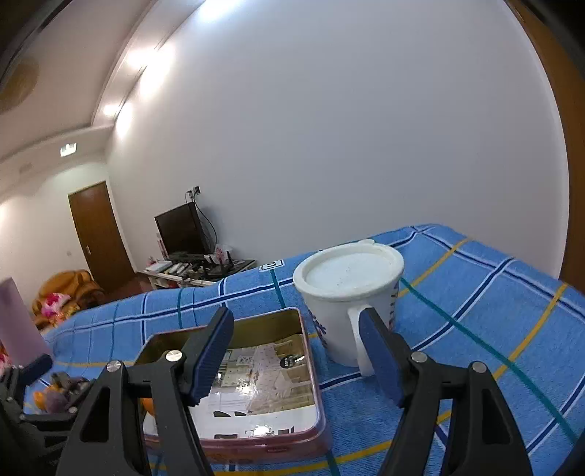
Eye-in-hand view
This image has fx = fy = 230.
**Question:** So how far is the white lidded mug at (x=347, y=293) from pixel (x=261, y=219), in cm?
**Answer:** 137

**Question:** What is the true 3D distance from pixel (x=342, y=344) to pixel (x=463, y=366), in cm?
**Answer:** 12

**Question:** Say the depth of pixel (x=218, y=241). Give it in cm.
**Answer:** 180

